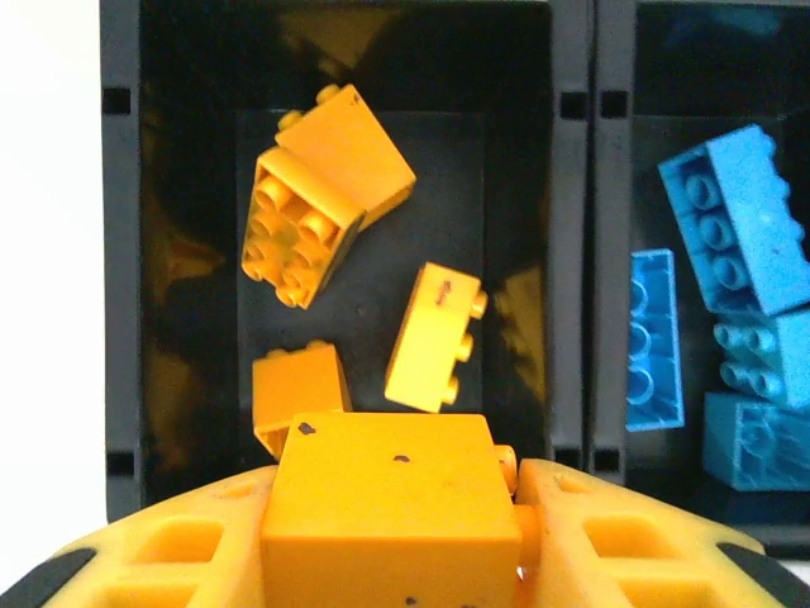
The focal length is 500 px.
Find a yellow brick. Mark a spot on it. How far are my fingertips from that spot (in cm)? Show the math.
Where the fingertips would meet: at (402, 493), depth ≈ 9.3 cm
Yellow brick: at (389, 512), depth ≈ 7.3 cm
Ahead = object depth - fingertip depth = 7.3 - 9.3 = -2.0 cm
Right of the fingertips ≈ -0.2 cm
Down from the fingertips ≈ -0.5 cm
Distance = √(ahead² + right² + down²) = √((-2.0)² + (-0.2)² + (-0.5)²) = 2.1 cm
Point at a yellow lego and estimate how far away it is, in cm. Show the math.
Position in the image: (434, 341)
Edges: (400, 328), (471, 351)
Span in pixels = √((471 - 400)² + (351 - 328)²) = 75 px
True span ≈ 2.6 cm
Distance from the camera = focal length · true span / span in pixels = 500 · 2.6 / 75 = 17.3 cm
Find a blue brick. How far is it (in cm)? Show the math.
Position in the image: (727, 193)
Edges: (711, 140), (770, 314)
Span in pixels = √((770 - 711)² + (314 - 140)²) = 184 px
True span ≈ 6.3 cm
Distance from the camera = focal length · true span / span in pixels = 500 · 6.3 / 184 = 17.1 cm
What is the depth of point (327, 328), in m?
0.200
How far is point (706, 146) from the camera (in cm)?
16.8
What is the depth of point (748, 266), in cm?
17.0
